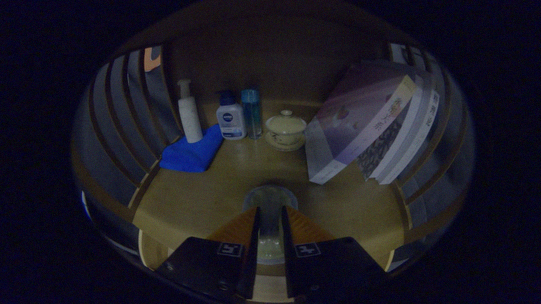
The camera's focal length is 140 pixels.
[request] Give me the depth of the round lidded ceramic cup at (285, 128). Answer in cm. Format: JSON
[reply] {"result_cm": 24.6}
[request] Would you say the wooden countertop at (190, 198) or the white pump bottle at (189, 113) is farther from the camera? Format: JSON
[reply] {"result": "white pump bottle"}
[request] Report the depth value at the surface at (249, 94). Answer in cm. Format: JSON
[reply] {"result_cm": 23.7}
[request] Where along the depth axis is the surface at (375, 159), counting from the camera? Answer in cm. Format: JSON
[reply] {"result_cm": 19.2}
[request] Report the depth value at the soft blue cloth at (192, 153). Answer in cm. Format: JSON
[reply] {"result_cm": 24.8}
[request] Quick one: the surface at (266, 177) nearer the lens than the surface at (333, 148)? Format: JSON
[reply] {"result": false}
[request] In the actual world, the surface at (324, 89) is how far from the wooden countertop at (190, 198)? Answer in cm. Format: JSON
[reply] {"result_cm": 35.8}
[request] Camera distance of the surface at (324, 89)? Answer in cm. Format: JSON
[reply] {"result_cm": 24.7}
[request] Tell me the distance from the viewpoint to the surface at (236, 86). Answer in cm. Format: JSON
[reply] {"result_cm": 25.9}
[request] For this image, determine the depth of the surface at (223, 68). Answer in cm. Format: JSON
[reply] {"result_cm": 22.3}
